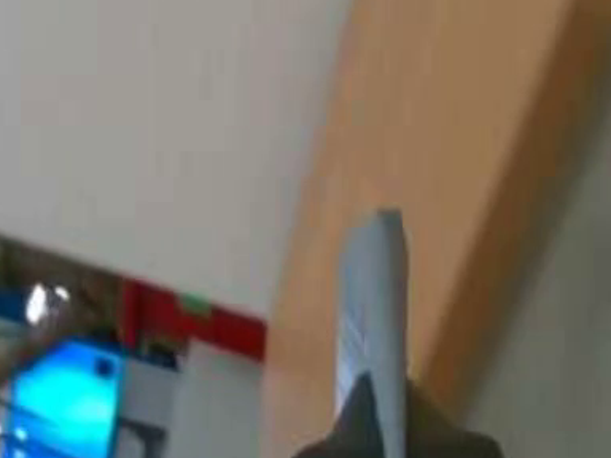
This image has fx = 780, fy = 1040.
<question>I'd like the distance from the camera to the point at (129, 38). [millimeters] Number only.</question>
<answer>605</answer>
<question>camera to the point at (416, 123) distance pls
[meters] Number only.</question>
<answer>0.317</answer>
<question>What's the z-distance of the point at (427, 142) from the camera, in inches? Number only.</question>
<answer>11.6</answer>
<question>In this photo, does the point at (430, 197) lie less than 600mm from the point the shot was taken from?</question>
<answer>Yes.</answer>
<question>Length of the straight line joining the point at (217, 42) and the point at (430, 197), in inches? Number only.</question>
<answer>14.2</answer>
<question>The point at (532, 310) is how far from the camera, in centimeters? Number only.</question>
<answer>25.6</answer>
